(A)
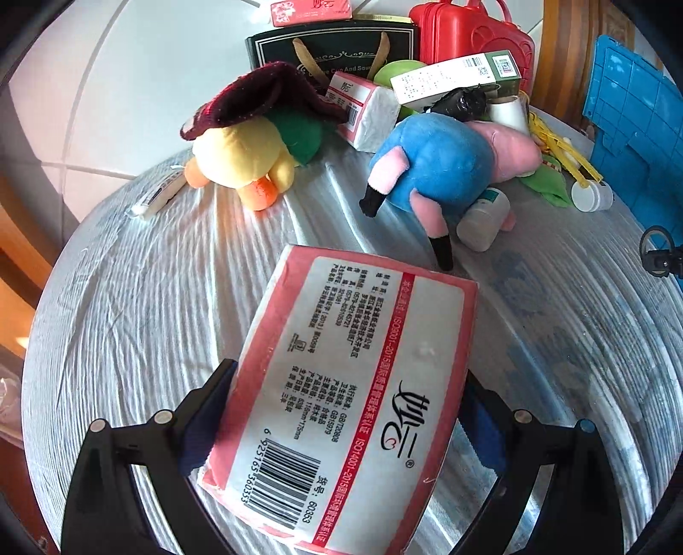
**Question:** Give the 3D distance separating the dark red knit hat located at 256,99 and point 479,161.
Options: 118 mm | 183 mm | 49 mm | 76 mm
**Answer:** 183 mm

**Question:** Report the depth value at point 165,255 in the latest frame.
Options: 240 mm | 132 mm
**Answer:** 240 mm

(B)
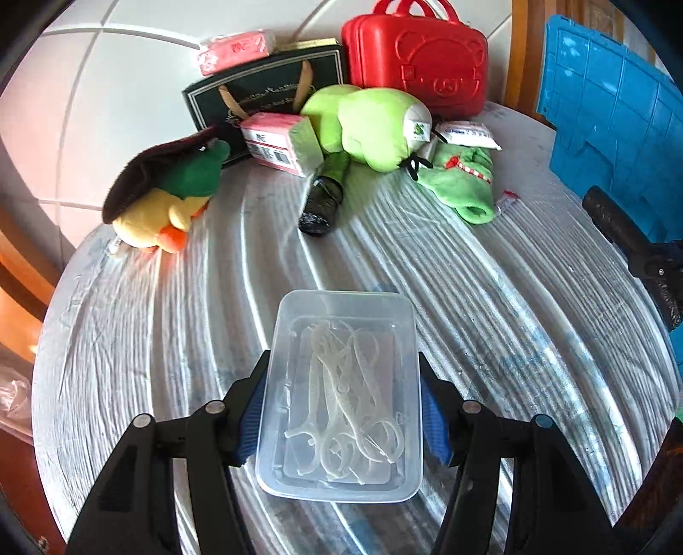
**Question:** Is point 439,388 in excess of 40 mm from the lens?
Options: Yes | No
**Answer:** Yes

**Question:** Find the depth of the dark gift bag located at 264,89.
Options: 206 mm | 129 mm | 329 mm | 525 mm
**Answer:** 329 mm

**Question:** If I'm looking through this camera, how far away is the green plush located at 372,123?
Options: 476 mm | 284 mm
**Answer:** 284 mm

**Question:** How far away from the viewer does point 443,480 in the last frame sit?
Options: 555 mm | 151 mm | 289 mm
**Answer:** 151 mm

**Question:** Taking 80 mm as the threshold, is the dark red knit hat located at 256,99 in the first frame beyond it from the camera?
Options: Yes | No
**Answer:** Yes

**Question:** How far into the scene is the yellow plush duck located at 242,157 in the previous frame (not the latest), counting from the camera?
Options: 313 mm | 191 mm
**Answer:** 191 mm

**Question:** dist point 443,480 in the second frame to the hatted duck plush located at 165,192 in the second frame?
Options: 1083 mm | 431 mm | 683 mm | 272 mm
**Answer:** 431 mm

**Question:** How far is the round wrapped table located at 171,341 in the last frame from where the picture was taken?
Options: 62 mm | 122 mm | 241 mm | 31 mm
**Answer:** 241 mm

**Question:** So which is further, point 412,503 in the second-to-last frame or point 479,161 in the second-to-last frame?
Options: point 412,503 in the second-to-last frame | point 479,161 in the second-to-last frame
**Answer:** point 479,161 in the second-to-last frame

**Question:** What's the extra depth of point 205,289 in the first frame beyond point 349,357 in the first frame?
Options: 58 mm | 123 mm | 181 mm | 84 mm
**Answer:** 123 mm

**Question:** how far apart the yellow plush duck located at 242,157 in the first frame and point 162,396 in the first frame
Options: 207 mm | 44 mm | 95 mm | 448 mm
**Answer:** 207 mm

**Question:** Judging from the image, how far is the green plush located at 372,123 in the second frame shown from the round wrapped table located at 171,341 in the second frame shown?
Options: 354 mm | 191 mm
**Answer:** 354 mm

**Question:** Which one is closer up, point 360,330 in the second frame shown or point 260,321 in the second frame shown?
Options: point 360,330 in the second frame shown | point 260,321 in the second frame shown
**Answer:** point 360,330 in the second frame shown

